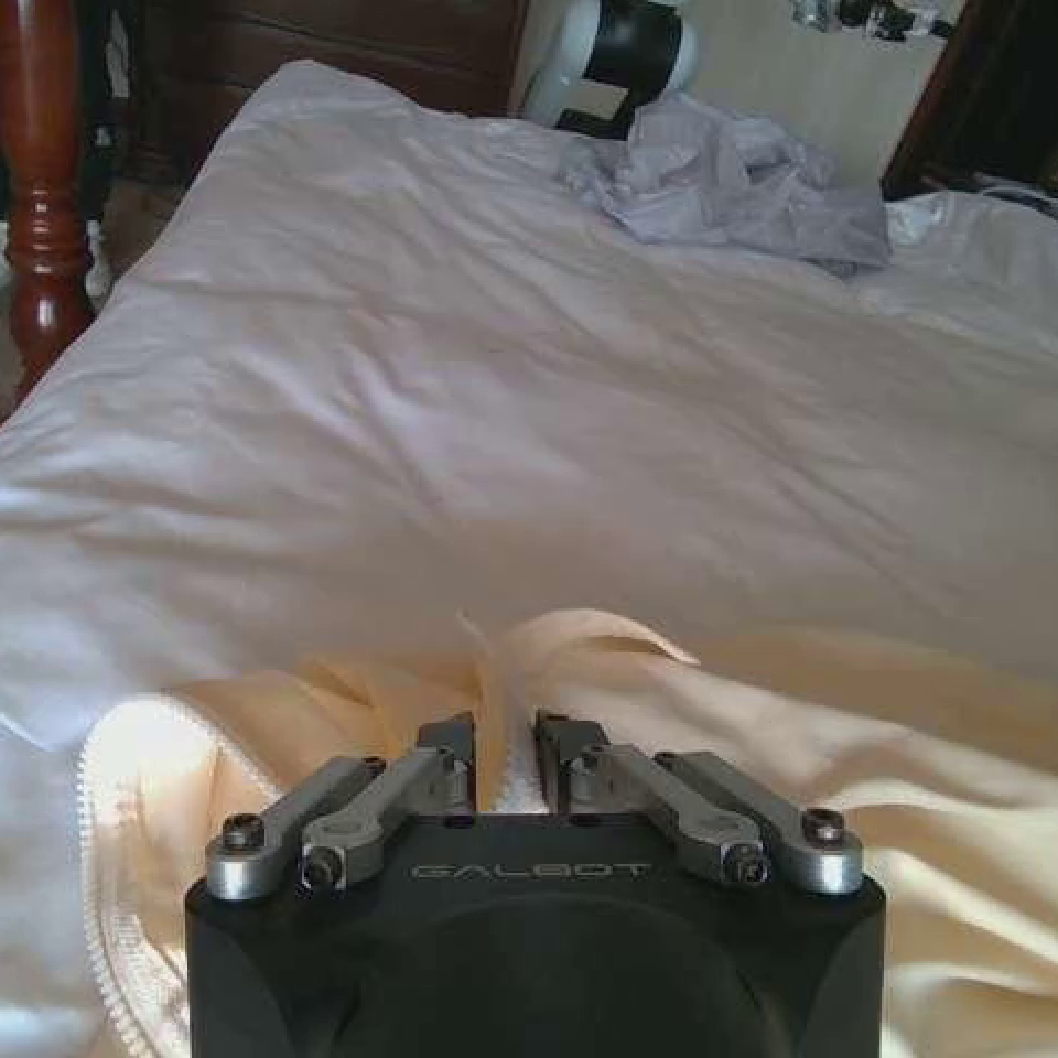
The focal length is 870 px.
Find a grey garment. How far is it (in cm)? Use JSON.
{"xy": [730, 186], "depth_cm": 103.9}
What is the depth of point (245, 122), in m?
1.08
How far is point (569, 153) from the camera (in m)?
1.26
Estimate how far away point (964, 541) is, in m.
0.60
